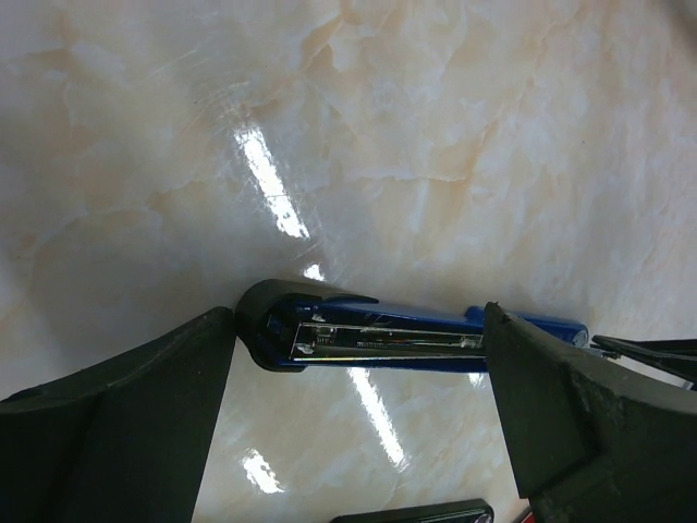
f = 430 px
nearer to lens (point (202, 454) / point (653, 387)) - point (653, 387)
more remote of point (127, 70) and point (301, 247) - point (301, 247)
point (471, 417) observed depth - 26 centimeters
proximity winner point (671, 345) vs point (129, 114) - point (129, 114)
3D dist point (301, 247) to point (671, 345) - 28 centimeters
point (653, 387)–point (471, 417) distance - 20 centimeters
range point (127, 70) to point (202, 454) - 11 centimeters
